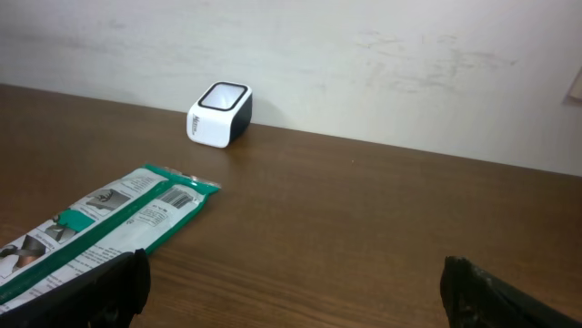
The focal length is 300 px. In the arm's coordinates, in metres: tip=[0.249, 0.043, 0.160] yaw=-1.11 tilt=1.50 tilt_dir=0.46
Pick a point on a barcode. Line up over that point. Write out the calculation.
Barcode: pixel (176, 197)
Spot straight below the gripper: below the image
Error right in the image ≈ -0.134 m
Error up in the image ≈ 0.240 m
Image right, in the arm's axes = (cos(yaw), sin(yaw)) = (cos(-1.11), sin(-1.11)) = (0.445, -0.896)
Image up, in the arm's axes = (-sin(yaw), cos(yaw)) = (0.896, 0.445)
Move = error right × image right + error up × image up = -0.134 × (0.445, -0.896) + 0.240 × (0.896, 0.445) = (0.155, 0.227) m
Target = tip + move = (0.249, 0.043) + (0.155, 0.227) = (0.404, 0.270) m
Length of the move = √(0.155² + 0.227²) = 0.275 m
Lined up already (within 0.02 m)? 0.275 ≥ 0.02, so no
